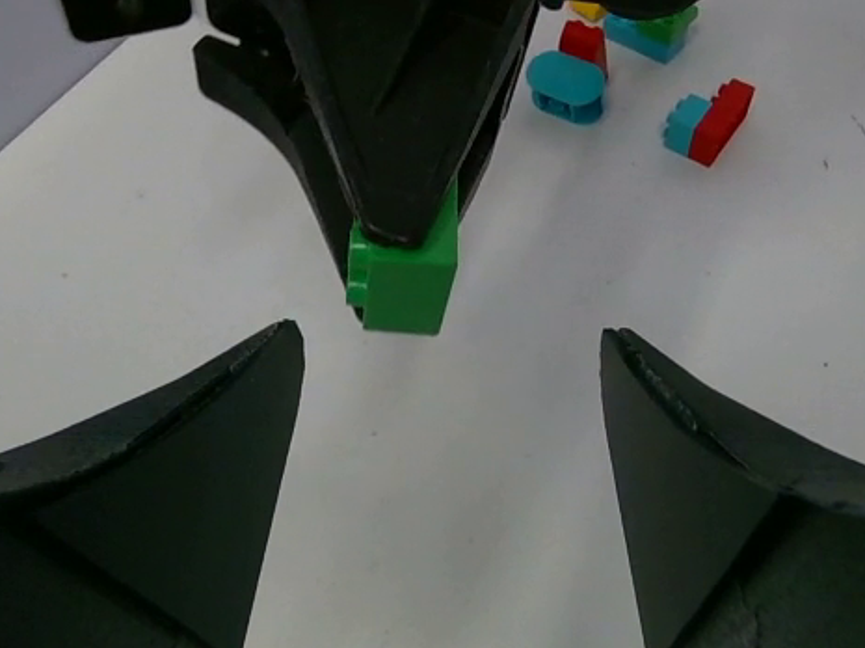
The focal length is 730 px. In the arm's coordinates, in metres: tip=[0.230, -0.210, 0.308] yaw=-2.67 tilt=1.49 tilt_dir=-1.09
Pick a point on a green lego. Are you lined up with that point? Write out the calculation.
Green lego: at (399, 287)
Going straight down, the gripper lands at: (511, 602)
Gap right in the image ≈ -0.013 m
Gap up in the image ≈ 0.018 m
Image right, in the arm's axes = (cos(yaw), sin(yaw)) = (cos(-2.67), sin(-2.67)) = (-0.891, -0.454)
Image up, in the arm's axes = (-sin(yaw), cos(yaw)) = (0.454, -0.891)
Move = gap right × image right + gap up × image up = -0.013 × (-0.891, -0.454) + 0.018 × (0.454, -0.891) = (0.020, -0.010) m
Target = tip + move = (0.230, -0.210) + (0.020, -0.010) = (0.250, -0.220) m
Length of the move = √(0.020² + (-0.010)²) = 0.022 m
Lined up (within 0.02 m)? 0.022 ≥ 0.02, so no
